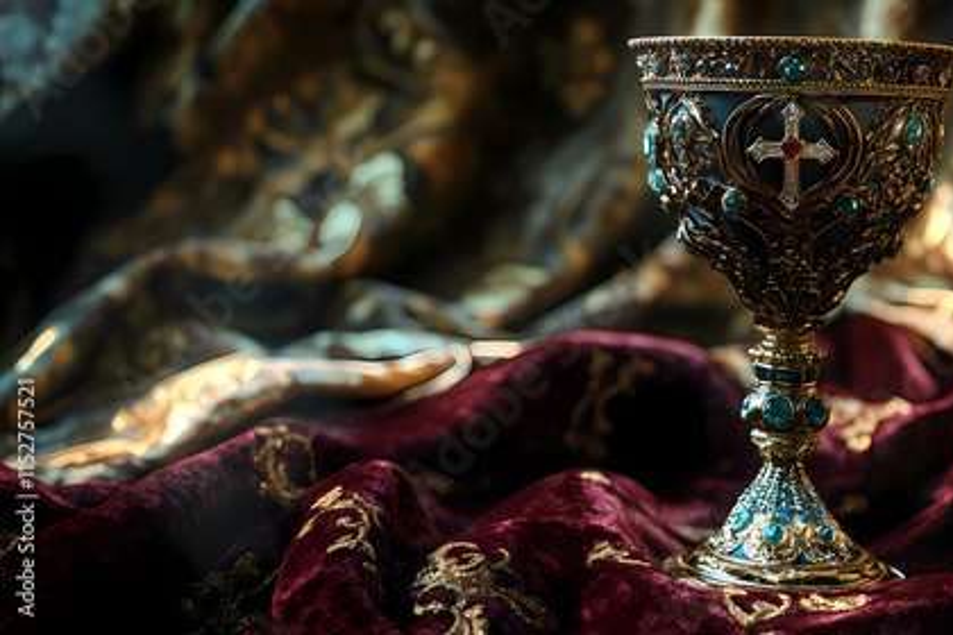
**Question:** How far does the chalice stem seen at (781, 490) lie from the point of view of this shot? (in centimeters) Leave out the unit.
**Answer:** 83.8

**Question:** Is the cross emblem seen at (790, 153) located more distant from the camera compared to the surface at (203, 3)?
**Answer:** no

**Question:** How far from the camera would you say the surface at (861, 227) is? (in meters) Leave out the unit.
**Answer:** 0.804

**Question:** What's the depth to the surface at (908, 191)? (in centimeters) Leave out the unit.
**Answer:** 80.8

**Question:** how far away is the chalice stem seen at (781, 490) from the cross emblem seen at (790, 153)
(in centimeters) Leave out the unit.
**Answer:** 13.6

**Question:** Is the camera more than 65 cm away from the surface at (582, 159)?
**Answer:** yes

